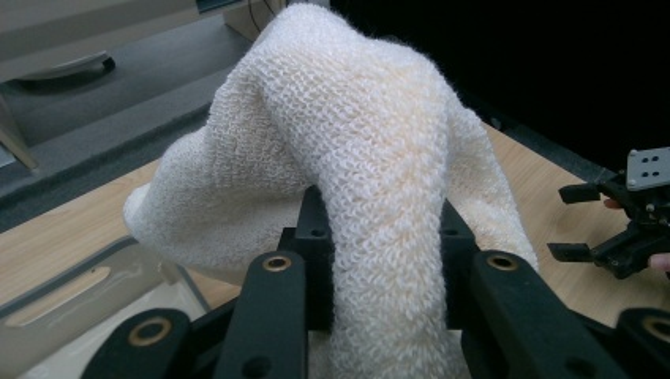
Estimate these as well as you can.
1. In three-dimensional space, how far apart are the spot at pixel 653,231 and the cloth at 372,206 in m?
0.403 meters
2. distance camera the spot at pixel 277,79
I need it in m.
0.089 meters
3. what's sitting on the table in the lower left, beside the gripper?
a plastic bin with a handle slot
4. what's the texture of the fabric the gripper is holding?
fuzzy and looped, like terry
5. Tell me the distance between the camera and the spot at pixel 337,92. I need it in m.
0.085 meters
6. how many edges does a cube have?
twelve edges
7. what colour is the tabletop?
the tabletop is a light wood brown.
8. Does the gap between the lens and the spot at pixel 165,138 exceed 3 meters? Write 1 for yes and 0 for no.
0
